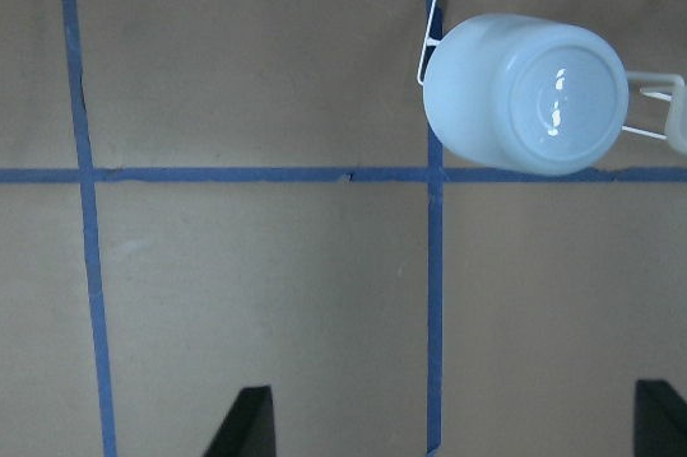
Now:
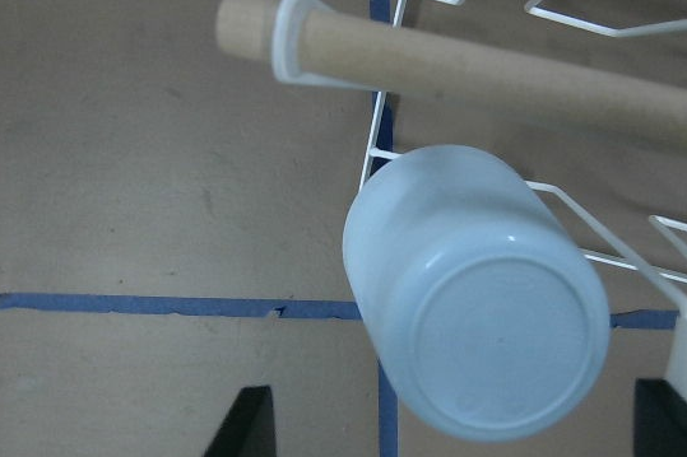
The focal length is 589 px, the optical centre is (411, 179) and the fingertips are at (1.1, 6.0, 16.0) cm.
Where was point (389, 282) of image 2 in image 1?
[491, 73]
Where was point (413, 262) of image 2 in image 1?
[505, 58]
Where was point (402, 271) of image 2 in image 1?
[498, 65]
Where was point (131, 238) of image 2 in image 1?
[227, 119]
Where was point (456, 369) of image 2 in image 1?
[538, 123]
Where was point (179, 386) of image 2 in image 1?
[264, 241]
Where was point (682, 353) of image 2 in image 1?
[676, 107]
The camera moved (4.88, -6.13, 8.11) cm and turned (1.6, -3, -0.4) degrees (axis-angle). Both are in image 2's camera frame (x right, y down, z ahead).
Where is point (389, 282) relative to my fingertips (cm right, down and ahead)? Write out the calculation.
In image 1: (491, 73)
Lens distortion: small
Without the rotation = (491, 73) rotated by (-1.6, 3, 0.4) degrees = (523, 90)
Disparity in y = 90 − 282 = -192 px
Pixels from centre = 90 − 179 = -89 px
Depth = (focal length × move down − pixels from centre × move ahead) / disparity = (589 × (-6.13) − (-89) × 8.11) / (-192) = (-3610.57 − (-721.79)) / (-192) = -2888.78 / (-192) = 15.0 cm
Right of the camera = (x − centre x) × depth / focal length = (389 − 411) × 15.0 / 589 = -0.6 cm
Down from the camera = (y − centre y) × depth / focal length = (282 − 179) × 15.0 / 589 = 2.6 cm
From the fingertips = (right, down, depth) − fingertips = (-0.6, 2.6, 15.0) − (1.1, 6.0, 16.0) = (-1.7, -3.4, -1.0) cm
Between the fingers? no
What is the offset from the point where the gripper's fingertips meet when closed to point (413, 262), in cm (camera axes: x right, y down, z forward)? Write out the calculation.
In image 1: (505, 58)
Lens distortion: small
Without the rotation = (505, 58) rotated by (-1.6, 3, 0.4) degrees = (537, 75)
Disparity in y = 75 − 262 = -187 px
Pixels from centre = 75 − 179 = -104 px
Depth = (focal length × move down − pixels from centre × move ahead) / disparity = (589 × (-6.13) − (-104) × 8.11) / (-187) = (-3610.57 − (-843.44)) / (-187) = -2767.13 / (-187) = 14.8 cm
Right of the camera = (x − centre x) × depth / focal length = (413 − 411) × 14.8 / 589 = 0.1 cm
Down from the camera = (y − centre y) × depth / focal length = (262 − 179) × 14.8 / 589 = 2.1 cm
From the fingertips = (right, down, depth) − fingertips = (0.1, 2.1, 14.8) − (1.1, 6.0, 16.0) = (-1.0, -3.9, -1.2) cm
Between the fingers? no
